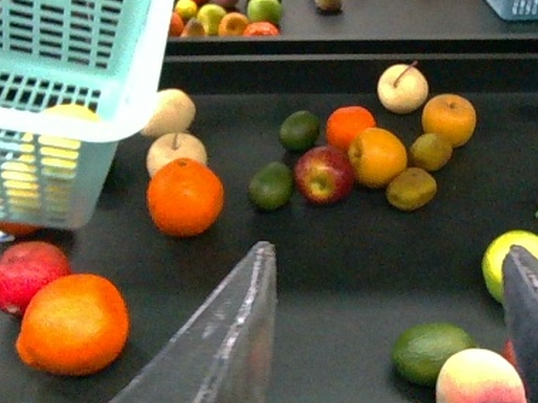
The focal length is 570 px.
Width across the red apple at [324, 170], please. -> About 7.8 cm.
